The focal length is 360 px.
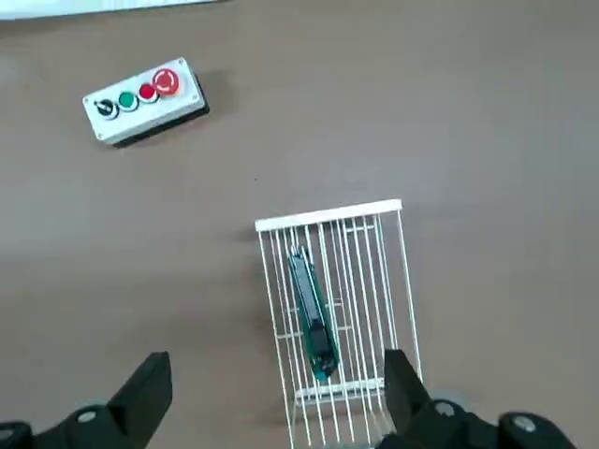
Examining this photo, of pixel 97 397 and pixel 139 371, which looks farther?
pixel 97 397

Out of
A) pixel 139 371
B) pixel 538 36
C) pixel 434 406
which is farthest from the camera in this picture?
pixel 538 36

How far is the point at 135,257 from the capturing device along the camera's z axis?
60.9cm

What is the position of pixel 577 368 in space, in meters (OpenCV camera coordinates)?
(0.465, 0.238, 0.603)

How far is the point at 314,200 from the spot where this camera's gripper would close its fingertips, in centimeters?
45.8

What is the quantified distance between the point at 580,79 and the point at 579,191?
0.604 feet

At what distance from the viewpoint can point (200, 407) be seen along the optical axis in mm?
614

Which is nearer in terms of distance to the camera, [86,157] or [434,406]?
[434,406]

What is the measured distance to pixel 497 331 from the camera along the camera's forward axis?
0.60 metres

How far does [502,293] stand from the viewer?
60.2 cm

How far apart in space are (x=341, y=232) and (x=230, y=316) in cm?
23.3

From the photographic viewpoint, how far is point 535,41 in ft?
1.94

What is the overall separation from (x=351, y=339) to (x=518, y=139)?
431mm

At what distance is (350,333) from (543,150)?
0.44 m

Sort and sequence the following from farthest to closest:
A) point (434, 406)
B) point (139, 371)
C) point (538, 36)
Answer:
point (538, 36)
point (139, 371)
point (434, 406)

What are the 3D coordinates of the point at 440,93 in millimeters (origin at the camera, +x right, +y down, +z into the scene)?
(230, -220, 595)

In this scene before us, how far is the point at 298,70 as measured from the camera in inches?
23.52

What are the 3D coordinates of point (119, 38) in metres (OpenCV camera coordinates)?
(-0.303, -0.314, 0.600)

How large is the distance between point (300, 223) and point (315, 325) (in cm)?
13.0

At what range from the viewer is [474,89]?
59.4 cm

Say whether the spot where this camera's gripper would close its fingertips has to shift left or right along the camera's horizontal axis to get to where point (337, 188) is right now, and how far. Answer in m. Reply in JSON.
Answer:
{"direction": "right", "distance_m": 0.069}

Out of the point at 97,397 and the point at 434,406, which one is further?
the point at 97,397

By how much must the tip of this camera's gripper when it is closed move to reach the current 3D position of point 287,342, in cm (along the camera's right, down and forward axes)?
(-1.3, 14.1, 45.0)

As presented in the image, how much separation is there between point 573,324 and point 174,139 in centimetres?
73.5

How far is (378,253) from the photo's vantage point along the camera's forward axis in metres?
0.60

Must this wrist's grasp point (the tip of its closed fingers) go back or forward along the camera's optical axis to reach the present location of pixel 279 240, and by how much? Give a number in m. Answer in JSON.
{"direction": "forward", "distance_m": 0.444}

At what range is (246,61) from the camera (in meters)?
0.60
